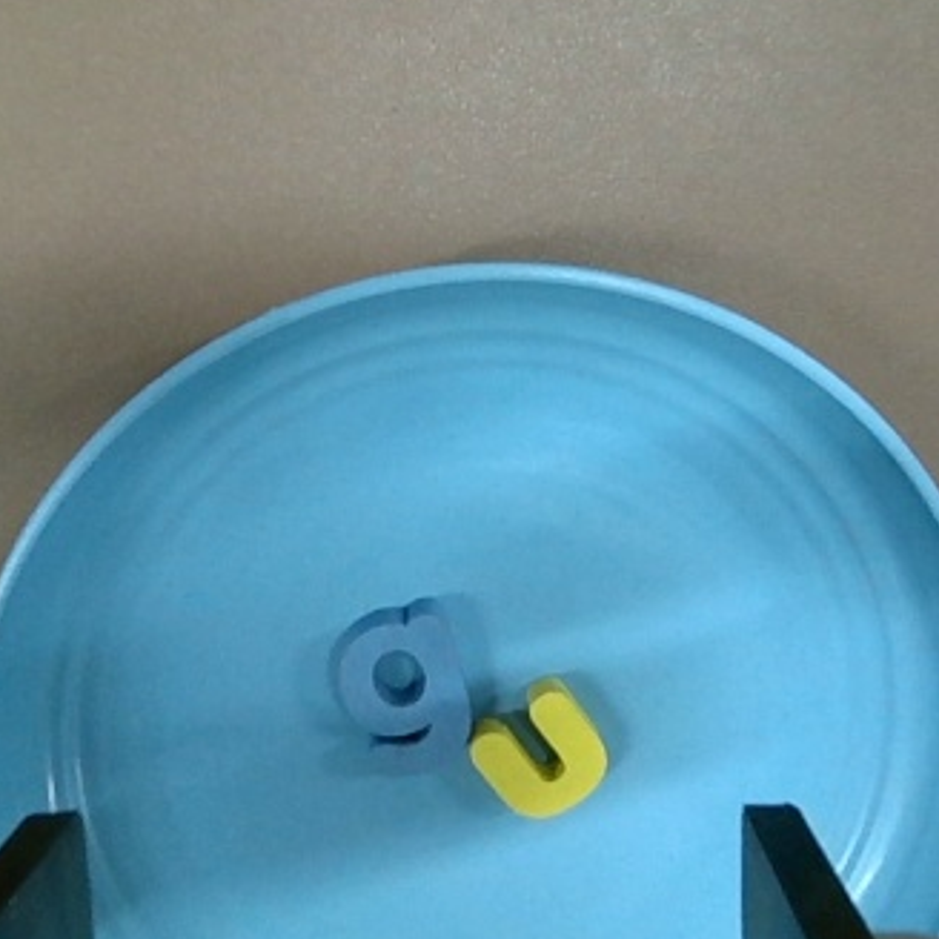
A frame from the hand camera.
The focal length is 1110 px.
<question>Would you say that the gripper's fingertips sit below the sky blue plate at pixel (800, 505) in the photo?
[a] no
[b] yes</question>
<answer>b</answer>
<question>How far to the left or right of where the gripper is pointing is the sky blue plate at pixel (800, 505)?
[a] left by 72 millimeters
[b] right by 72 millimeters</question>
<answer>b</answer>
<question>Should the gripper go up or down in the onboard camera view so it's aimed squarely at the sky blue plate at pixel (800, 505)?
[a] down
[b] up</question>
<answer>b</answer>
